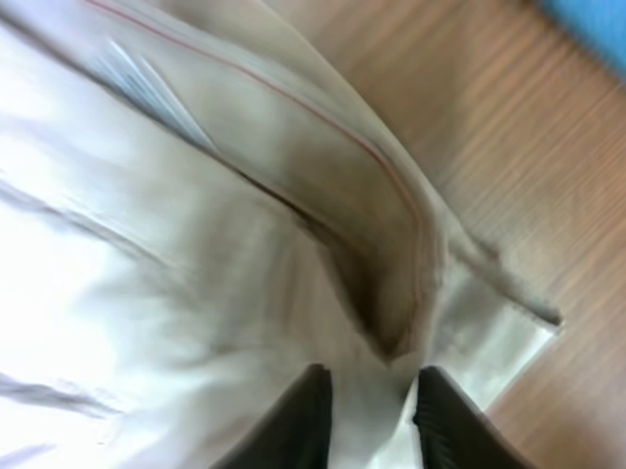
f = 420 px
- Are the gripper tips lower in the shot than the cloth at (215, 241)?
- Yes
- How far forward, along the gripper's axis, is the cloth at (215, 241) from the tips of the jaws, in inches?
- 2.9in
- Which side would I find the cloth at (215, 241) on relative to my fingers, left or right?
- Left
